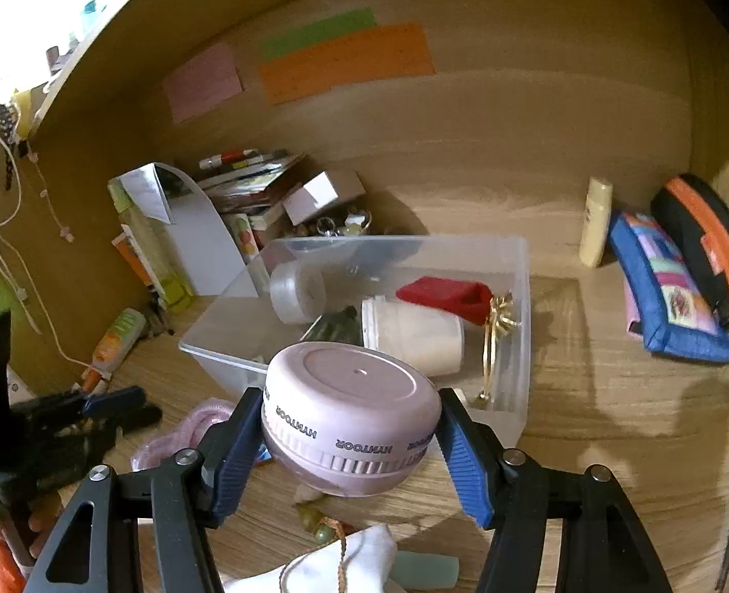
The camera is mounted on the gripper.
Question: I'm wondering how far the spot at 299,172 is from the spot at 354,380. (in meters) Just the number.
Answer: 0.355

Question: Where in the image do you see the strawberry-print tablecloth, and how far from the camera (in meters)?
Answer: no strawberry-print tablecloth in view

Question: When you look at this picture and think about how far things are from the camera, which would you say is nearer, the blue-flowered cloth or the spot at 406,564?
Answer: not in view

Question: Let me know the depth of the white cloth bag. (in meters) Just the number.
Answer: 0.099

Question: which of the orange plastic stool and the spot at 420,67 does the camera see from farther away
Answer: not in this picture

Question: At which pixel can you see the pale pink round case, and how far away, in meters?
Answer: 353,416, 0.081 meters

